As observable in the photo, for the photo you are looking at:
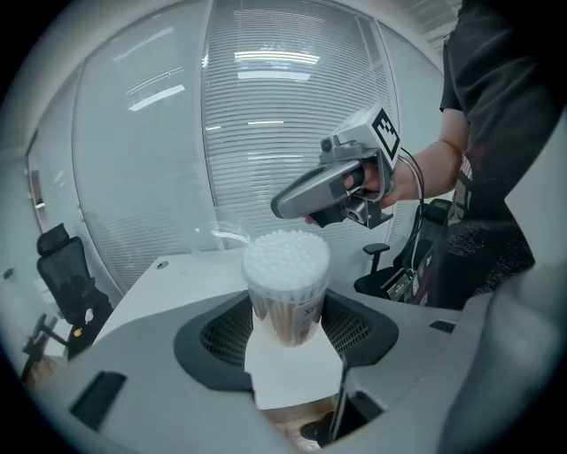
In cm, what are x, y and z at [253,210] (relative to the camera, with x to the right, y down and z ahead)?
(-14.4, -7.3, 61.0)

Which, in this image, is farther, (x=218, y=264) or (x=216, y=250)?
(x=216, y=250)

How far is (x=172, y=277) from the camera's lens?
44.3 cm

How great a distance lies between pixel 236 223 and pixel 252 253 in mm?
587

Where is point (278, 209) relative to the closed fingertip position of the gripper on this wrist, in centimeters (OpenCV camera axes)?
(-1.4, -7.0, 2.0)

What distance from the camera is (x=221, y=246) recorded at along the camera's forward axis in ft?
2.041

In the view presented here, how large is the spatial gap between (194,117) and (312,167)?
557 mm

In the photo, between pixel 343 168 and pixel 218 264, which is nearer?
pixel 343 168

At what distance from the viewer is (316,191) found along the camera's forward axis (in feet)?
0.406

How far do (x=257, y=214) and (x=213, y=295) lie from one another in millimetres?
387

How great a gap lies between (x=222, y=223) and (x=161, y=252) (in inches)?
16.63

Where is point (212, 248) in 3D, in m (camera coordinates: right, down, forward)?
(-0.371, 0.115, 0.630)

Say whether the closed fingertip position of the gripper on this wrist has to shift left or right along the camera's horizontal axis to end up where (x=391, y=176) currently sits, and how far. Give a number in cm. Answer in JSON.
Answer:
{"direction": "right", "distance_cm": 11.7}

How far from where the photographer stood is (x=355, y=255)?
2.704ft

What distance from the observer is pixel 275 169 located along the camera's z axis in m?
0.559

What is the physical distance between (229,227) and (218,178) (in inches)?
9.11

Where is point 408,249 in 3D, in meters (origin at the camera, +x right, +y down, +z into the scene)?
(0.913, 0.172, 0.772)

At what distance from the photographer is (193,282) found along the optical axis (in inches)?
16.97

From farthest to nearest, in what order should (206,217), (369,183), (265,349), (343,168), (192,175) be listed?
(206,217)
(192,175)
(265,349)
(369,183)
(343,168)

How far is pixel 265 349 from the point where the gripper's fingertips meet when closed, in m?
0.260

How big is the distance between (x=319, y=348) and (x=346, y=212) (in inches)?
11.50

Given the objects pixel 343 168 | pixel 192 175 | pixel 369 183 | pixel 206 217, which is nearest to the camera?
pixel 343 168

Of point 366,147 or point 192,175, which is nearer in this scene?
point 366,147

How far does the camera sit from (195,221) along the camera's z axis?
0.566m

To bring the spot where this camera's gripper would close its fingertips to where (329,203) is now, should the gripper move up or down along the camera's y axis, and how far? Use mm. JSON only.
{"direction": "up", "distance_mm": 76}

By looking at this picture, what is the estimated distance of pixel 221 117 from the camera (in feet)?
1.418

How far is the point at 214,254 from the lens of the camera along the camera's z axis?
0.603 meters
